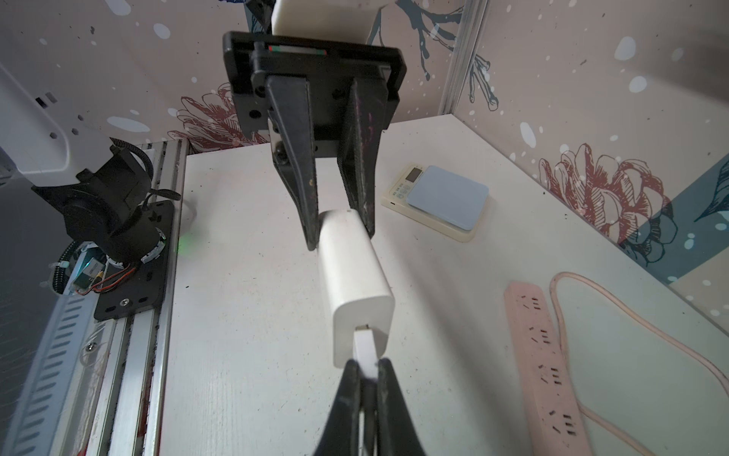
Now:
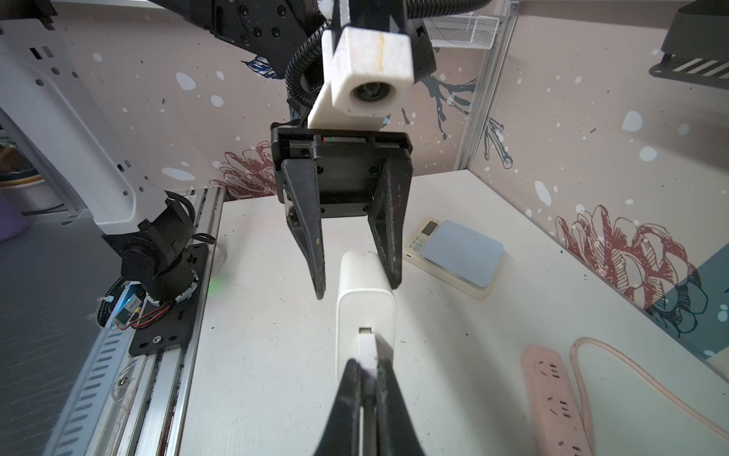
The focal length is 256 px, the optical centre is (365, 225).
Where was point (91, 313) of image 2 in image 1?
[45, 281]
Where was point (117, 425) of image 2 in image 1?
[90, 390]
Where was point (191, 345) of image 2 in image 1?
[165, 305]
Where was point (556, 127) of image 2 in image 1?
[545, 61]
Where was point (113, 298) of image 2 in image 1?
[68, 263]
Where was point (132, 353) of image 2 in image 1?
[98, 318]
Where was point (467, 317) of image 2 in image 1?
[453, 260]
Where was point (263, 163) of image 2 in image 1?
[228, 110]
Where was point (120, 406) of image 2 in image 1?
[91, 371]
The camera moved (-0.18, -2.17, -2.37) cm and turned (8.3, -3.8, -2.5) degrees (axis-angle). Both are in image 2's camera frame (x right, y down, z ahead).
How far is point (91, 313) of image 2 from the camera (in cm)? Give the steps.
Same point in image 1: (45, 281)
Lens distortion: small
Without the rotation = (45, 281) rotated by (-8.3, 3.8, 2.5) degrees = (72, 302)
Disparity in x = 72 - 91 = -19 px
Pixels from centre = 72 - 365 = -293 px
Depth = (focal length * move right - pixels from centre * move ahead) / disparity = (256 * (-0.18) - (-293) * (-2.37)) / (-19) = (-46.08 - 694.41) / (-19) = -740.49 / (-19) = 39.0 cm
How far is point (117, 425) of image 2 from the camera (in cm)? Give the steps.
Same point in image 1: (90, 390)
Lens distortion: small, but non-square pixels can throw off triangulation
Estimated depth ~ 29.4 cm
